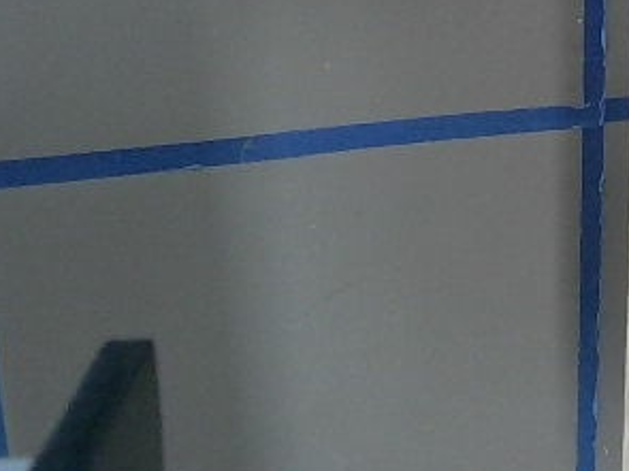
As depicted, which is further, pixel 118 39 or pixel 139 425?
pixel 118 39

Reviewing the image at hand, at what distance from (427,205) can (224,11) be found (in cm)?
10.9

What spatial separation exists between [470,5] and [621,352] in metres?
0.169

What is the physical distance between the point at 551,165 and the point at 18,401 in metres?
0.221

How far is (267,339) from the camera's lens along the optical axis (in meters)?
0.394

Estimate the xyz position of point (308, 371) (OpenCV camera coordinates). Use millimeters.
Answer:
(-2, 53, 402)

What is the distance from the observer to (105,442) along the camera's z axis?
122mm

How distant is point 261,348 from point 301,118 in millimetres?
92

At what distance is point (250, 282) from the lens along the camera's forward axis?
1.262ft

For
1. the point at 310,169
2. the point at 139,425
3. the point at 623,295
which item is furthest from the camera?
the point at 623,295

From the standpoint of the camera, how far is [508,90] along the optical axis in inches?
15.01

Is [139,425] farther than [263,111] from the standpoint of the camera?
No

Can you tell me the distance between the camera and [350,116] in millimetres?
371

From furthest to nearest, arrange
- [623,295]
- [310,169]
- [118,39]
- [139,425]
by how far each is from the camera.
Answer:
1. [623,295]
2. [310,169]
3. [118,39]
4. [139,425]

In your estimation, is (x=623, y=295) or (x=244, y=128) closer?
(x=244, y=128)

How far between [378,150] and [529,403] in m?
0.134

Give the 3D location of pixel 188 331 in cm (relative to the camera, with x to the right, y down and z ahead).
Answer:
(-4.7, 3.5, 38.6)

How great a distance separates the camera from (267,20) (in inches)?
13.89

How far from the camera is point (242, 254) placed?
1.247 ft

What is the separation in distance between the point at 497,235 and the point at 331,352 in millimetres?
81

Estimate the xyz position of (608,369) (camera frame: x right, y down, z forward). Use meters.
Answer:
(0.127, 0.058, 0.433)

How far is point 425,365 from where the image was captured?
41.3cm

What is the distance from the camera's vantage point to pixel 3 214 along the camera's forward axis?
356mm
